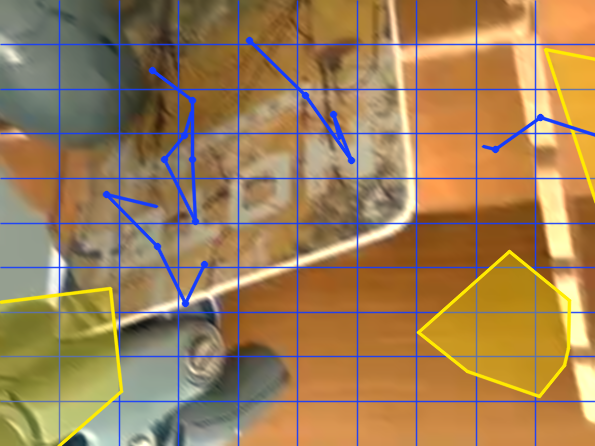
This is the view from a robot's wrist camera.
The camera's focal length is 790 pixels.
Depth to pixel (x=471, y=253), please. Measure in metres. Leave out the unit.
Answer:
0.227
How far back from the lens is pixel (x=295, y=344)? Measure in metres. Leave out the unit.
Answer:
0.239
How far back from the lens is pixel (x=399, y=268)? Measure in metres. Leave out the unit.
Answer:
0.234
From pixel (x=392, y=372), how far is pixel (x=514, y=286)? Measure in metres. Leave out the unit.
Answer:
0.039
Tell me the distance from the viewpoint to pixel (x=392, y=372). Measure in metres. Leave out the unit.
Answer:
0.226
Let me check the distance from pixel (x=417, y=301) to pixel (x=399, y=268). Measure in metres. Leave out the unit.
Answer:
0.011
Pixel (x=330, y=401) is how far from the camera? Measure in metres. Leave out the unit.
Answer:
0.230
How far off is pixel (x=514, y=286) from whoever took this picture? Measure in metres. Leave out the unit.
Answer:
0.220
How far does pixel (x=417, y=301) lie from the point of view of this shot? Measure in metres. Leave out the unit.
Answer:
0.229
